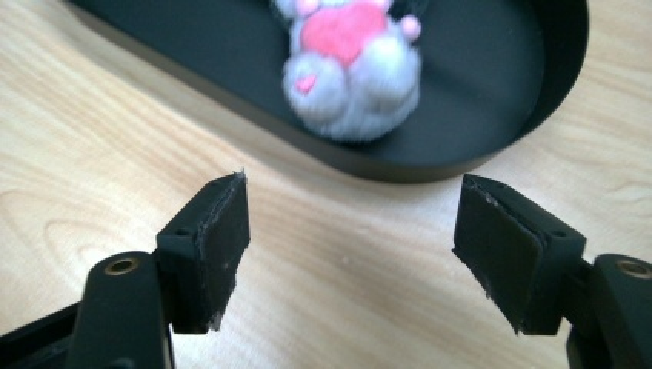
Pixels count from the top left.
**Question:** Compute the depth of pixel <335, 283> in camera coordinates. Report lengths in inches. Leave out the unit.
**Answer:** 5.7

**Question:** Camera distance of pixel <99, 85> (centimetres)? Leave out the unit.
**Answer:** 17.5

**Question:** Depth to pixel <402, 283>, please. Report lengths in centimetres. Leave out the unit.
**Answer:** 14.5

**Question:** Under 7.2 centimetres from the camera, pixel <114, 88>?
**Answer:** no

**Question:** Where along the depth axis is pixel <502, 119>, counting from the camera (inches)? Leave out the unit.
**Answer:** 6.4

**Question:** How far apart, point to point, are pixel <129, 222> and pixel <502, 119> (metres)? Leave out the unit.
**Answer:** 0.184

